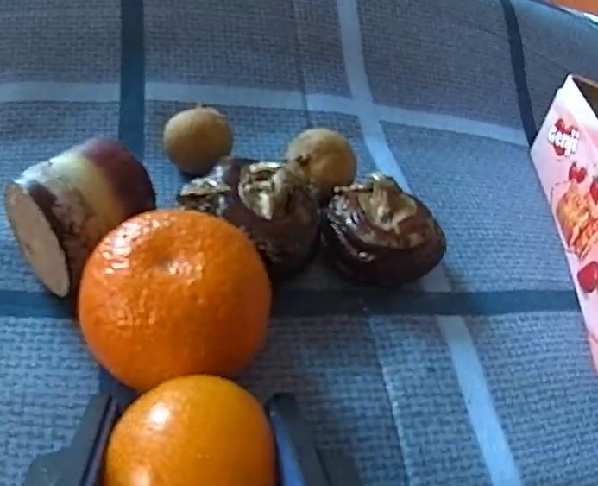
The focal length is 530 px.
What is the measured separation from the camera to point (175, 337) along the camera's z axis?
0.108 meters

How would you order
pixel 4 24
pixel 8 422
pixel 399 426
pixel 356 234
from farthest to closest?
pixel 4 24
pixel 356 234
pixel 399 426
pixel 8 422

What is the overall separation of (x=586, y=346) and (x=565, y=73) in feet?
0.602

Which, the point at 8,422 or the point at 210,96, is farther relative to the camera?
the point at 210,96

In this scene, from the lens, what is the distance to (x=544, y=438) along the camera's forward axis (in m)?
0.144

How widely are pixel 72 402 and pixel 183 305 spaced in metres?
0.044

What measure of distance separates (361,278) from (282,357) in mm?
38

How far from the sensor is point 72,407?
11.9cm

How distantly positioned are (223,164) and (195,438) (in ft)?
0.309

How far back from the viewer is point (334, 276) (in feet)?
0.560

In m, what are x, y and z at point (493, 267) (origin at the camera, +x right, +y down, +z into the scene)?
(0.074, 0.008, 0.191)

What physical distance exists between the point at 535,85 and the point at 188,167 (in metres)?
0.211

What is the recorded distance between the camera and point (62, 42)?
20.5 cm

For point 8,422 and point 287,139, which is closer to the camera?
point 8,422

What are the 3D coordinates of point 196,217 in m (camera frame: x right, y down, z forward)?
(-0.024, -0.006, 0.125)

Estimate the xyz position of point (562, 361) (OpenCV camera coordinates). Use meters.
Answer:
(0.094, 0.039, 0.166)

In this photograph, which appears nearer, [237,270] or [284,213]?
[237,270]

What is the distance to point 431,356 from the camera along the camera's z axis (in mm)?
155

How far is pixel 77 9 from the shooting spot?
8.22 inches

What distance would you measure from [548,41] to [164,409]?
0.991 ft

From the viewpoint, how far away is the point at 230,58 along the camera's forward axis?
0.739 ft

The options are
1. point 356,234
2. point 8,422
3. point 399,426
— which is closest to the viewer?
point 8,422

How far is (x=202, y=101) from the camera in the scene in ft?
0.705
